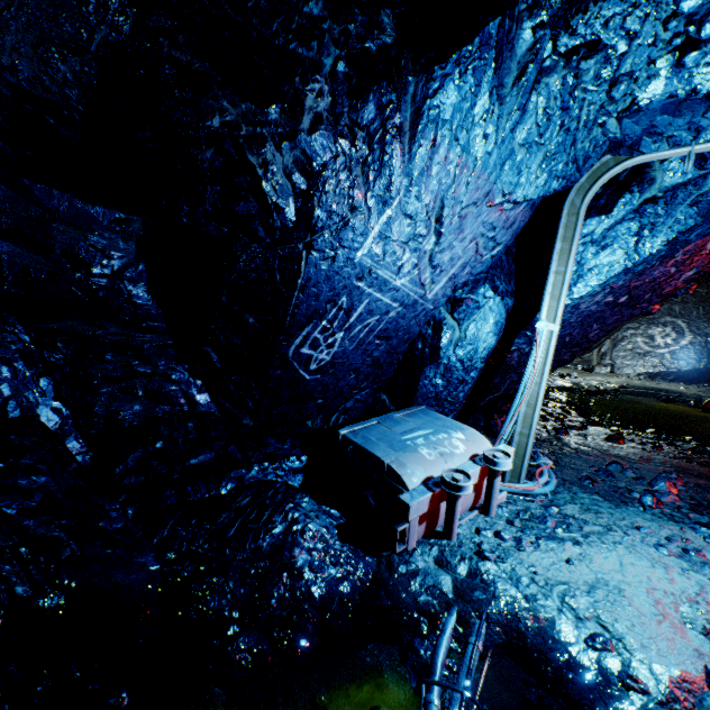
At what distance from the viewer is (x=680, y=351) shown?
15.6 metres

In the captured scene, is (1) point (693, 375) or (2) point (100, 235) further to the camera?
(1) point (693, 375)

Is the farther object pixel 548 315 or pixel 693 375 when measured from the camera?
pixel 693 375

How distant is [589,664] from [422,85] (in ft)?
12.6

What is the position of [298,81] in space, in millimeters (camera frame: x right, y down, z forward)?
(-349, -1686, 2222)

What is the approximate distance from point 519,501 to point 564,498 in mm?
595

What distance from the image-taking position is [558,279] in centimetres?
396

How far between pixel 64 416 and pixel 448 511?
331 centimetres

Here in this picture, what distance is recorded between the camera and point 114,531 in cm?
248

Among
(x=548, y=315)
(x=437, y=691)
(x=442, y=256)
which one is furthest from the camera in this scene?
(x=548, y=315)

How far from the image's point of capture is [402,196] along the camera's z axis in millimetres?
2972

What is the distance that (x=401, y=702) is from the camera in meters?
1.92

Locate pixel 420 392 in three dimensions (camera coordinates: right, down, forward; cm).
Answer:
(83, 47, 455)

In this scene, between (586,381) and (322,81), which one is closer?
(322,81)

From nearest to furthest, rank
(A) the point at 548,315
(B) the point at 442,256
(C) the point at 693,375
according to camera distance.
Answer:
(B) the point at 442,256 → (A) the point at 548,315 → (C) the point at 693,375

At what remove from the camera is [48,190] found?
254 cm

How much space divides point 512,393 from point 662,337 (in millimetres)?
15148

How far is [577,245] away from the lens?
402 centimetres

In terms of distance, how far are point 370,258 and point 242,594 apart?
2751 mm

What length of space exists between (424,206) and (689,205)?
8.86ft

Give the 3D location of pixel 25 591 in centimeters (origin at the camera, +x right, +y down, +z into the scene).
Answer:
(-189, 135, 205)

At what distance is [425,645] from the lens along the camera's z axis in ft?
7.41

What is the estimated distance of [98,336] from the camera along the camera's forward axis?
3.13m
